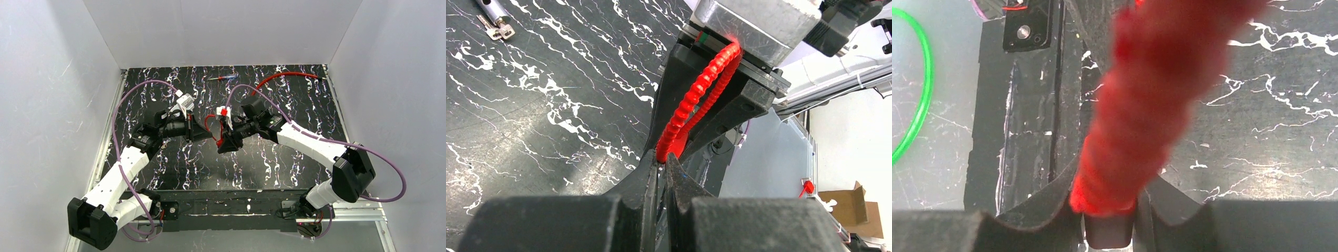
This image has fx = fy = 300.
Taking depth into account, what's the distance between the dark block at (1107, 231) and point (1013, 183)? [m] Tell me briefly.
Roughly 0.287 m.
How long would a straight line from point (1298, 31) to point (947, 13) be? [m] Tell me briefly.
Approximately 0.480 m.
For this image, determine the depth of point (994, 4). [m] Tell me briefly.
Estimated at 0.432 m.
How far would I have to move to get from point (1317, 50) to point (994, 4) in a straight line? [m] Tell me briefly.
Roughly 0.410 m in a straight line.
I want the one farther from the camera, point (947, 13) or point (1059, 179). Tell me briefly.
Probably point (947, 13).
Which one's nearer, point (1013, 183) or the dark block at (1107, 231)? Tell me briefly.
Closer: the dark block at (1107, 231)
